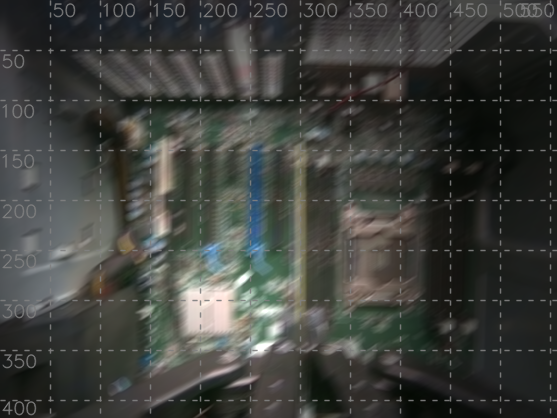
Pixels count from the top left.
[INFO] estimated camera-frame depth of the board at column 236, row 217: 31.6 cm
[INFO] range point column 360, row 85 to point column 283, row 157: 9.3 cm
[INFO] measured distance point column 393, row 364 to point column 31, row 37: 24.3 cm
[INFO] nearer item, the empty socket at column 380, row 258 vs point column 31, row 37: Point column 31, row 37
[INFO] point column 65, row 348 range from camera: 19.3 cm
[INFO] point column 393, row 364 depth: 9.8 cm
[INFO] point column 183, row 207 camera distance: 30.6 cm
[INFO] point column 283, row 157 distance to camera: 31.6 cm
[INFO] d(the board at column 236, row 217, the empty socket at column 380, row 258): 13.8 cm
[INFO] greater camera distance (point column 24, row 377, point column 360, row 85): Point column 360, row 85
